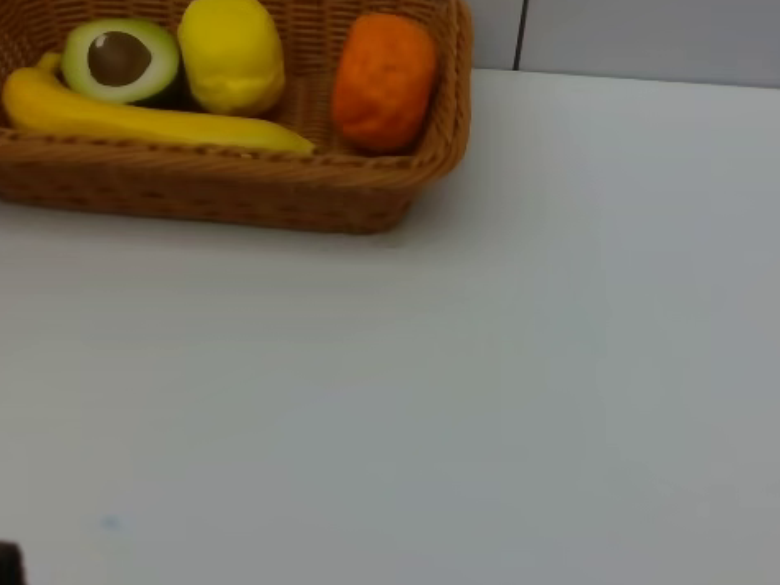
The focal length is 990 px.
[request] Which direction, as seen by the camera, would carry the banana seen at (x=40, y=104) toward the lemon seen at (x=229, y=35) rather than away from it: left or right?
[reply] Right.
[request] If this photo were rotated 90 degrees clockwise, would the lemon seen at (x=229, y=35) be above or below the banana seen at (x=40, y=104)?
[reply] Below.
